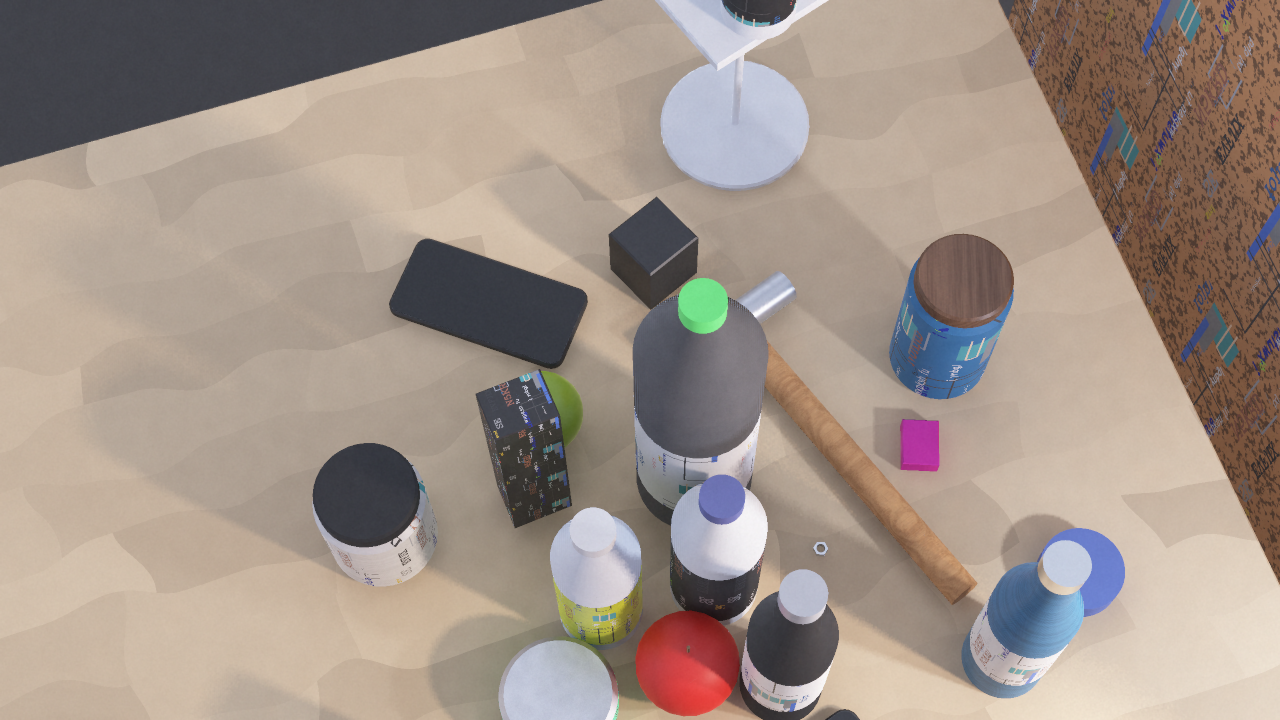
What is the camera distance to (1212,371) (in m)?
1.615

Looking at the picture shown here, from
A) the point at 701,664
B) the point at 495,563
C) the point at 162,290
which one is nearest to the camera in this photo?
the point at 701,664

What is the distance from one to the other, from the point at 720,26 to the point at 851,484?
0.369 metres

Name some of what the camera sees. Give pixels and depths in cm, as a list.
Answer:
- jar (951, 316): 128.9 cm

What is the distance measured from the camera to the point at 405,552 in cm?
130.8

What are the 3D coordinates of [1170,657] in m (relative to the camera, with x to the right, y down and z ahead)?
(0.387, 0.217, 1.336)

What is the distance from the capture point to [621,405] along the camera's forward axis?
1.419 meters

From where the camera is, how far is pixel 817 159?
1505 millimetres

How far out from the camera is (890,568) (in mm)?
1365

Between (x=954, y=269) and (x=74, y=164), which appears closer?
(x=954, y=269)

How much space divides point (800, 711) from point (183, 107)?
128.3 centimetres

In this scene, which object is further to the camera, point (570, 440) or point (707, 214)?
point (707, 214)

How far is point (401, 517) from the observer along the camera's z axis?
1275 mm

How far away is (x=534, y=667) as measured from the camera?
1301 mm

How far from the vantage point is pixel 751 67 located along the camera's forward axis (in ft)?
5.024

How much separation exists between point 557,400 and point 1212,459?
501mm

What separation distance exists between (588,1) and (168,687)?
3.969ft

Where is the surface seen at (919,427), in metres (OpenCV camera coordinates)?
(0.213, 0.051, 1.394)
